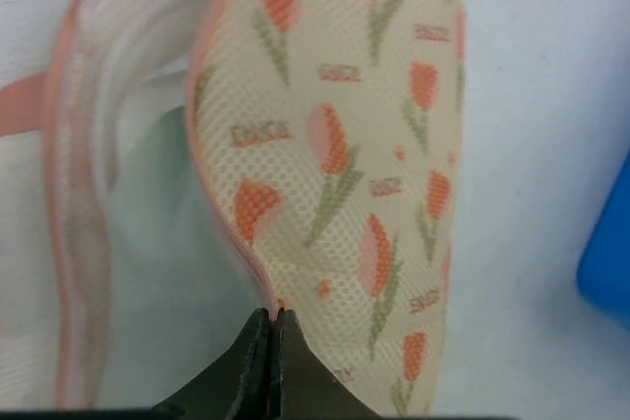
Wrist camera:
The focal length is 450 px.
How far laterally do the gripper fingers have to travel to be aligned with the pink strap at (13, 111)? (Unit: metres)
0.108 metres left.
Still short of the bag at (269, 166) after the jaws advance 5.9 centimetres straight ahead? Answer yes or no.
No.
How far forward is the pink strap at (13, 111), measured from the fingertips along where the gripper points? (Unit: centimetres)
I'd say 7.7 centimetres.
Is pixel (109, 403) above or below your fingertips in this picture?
Pixel (109, 403) appears below the fingertips in the picture.
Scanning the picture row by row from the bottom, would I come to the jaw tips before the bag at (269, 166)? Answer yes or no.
Yes.
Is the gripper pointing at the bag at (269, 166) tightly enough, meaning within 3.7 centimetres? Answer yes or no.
Yes.
